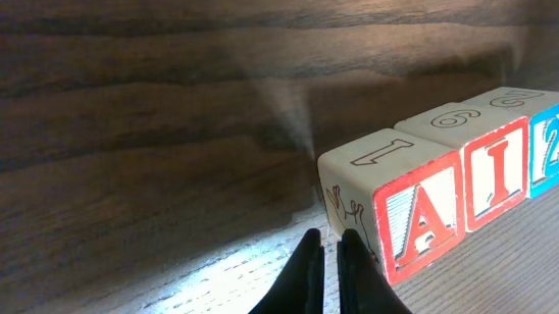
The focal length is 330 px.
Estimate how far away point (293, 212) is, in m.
0.10
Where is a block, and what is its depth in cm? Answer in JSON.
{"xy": [391, 174], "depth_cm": 8.3}
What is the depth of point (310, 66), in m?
0.10
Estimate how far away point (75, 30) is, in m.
0.07
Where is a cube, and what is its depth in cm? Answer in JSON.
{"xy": [552, 108], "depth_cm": 10.8}
